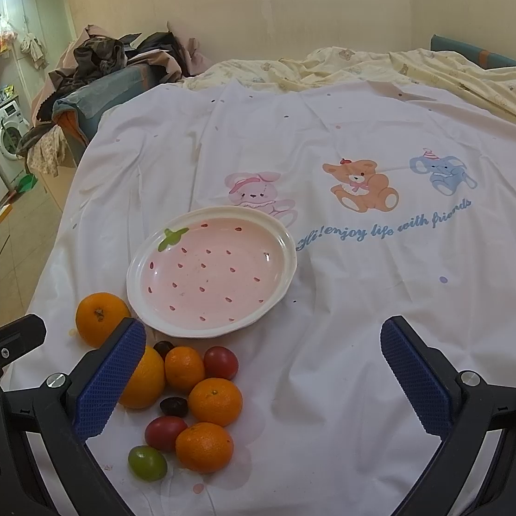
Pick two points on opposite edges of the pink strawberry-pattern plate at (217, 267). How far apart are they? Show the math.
Actual span ~ 19.7 cm
Opposite edges: (129, 301), (293, 241)
Span in pixels = sqrt((293 - 129)**2 + (301 - 241)**2) = 175 px
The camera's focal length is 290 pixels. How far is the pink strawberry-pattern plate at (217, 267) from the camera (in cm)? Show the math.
Depth = focal length * actual span / span in pixels = 290 * 19.7 / 175 = 32.6 cm
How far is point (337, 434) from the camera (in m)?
0.174
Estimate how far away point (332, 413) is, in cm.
18.5
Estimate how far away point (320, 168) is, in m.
0.453
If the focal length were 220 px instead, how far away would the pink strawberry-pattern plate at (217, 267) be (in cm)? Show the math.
Depth = focal length * actual span / span in pixels = 220 * 19.7 / 175 = 24.8 cm
